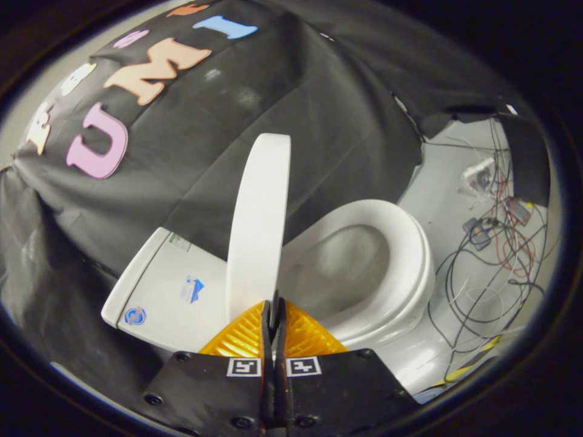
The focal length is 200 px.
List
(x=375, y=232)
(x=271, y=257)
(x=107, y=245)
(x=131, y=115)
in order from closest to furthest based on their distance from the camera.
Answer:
(x=271, y=257), (x=375, y=232), (x=131, y=115), (x=107, y=245)

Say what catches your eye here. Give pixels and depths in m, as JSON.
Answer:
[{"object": "white plastic oval toilet lid", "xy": [259, 218], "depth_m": 0.129}]

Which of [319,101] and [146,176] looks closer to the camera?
[146,176]

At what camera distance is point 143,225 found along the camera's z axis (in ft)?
1.977

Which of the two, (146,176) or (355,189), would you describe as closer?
(146,176)

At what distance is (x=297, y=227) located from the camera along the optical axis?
766 millimetres

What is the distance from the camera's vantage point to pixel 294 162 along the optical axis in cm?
69.3

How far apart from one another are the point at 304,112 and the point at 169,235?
668 millimetres

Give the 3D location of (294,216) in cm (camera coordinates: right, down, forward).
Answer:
(1.1, -0.7, 74.9)

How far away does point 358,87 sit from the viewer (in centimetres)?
64.2

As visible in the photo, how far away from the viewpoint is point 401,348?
39.9cm

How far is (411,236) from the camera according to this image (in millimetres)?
254

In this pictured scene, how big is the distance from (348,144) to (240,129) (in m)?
0.417

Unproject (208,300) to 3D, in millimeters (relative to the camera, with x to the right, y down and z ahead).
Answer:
(-193, 223, 404)

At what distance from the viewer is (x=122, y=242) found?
1.908 feet

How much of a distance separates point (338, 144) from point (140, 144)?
74.7 cm

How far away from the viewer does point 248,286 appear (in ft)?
0.413

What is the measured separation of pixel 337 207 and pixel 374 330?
61.2 centimetres
